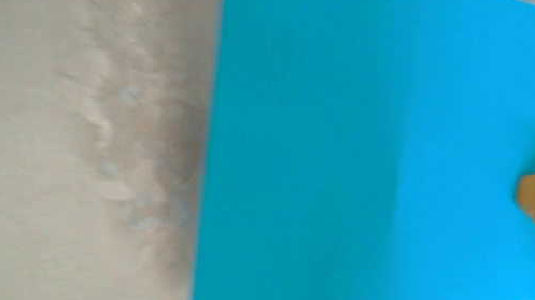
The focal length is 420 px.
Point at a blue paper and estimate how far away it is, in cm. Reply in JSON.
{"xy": [385, 108], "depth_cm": 20.9}
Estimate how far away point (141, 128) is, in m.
0.23
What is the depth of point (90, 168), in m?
0.20
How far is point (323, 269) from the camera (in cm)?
21.1
